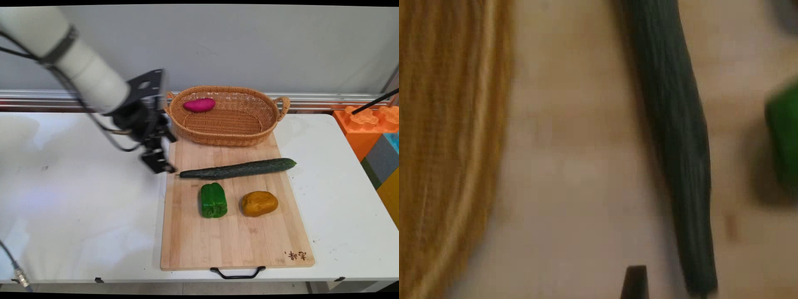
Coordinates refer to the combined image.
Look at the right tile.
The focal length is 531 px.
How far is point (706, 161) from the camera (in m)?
0.320
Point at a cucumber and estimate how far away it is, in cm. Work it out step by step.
Pixel: (673, 144)
Edge pixels: (653, 149), (707, 137)
Span in pixels = √((707 − 653)² + (149 − 137)²) = 55 px
True span ≈ 3.6 cm
Depth = focal length × true span / span in pixels = 531 × 3.6 / 55 = 34.8 cm
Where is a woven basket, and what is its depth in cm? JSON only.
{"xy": [436, 153], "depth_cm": 34.7}
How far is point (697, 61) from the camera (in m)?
0.355
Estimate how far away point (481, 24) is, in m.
0.359
